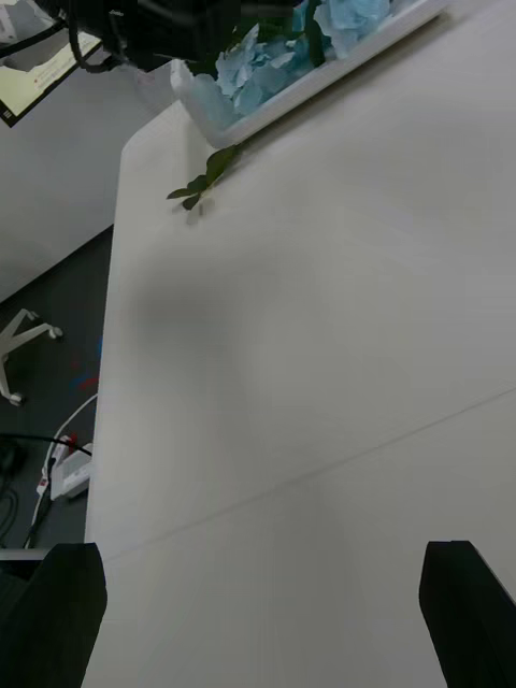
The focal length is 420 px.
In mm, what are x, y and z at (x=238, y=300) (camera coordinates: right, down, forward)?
(-15, -46, 429)

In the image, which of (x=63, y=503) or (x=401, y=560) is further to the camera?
(x=63, y=503)

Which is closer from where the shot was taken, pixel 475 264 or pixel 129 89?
pixel 475 264

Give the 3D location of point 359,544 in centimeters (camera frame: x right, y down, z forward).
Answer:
(6.3, 11.8, 24.9)

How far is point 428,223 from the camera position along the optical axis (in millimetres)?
354

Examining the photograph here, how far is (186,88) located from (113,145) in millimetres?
2002

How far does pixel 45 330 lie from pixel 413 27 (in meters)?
2.231

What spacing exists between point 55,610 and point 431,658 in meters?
0.202

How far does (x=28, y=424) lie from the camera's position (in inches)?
75.60

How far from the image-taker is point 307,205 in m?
0.455

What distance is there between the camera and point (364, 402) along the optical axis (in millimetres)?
296

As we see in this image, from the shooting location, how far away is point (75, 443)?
1652mm

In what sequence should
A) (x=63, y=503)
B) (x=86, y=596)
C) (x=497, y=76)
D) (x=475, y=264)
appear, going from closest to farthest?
(x=86, y=596), (x=475, y=264), (x=497, y=76), (x=63, y=503)

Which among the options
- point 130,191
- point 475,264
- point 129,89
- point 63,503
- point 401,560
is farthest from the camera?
point 129,89

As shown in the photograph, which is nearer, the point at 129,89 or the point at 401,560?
the point at 401,560

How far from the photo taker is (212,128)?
0.568 m

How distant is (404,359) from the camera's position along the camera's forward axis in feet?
0.978

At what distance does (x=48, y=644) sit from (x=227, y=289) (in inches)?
15.29

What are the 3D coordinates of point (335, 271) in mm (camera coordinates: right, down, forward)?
(75, -67, 380)

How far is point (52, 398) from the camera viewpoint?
1.929m

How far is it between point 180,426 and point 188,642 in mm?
163

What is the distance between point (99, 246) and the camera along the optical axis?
257.4 centimetres

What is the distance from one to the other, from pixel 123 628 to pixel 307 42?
2.117ft
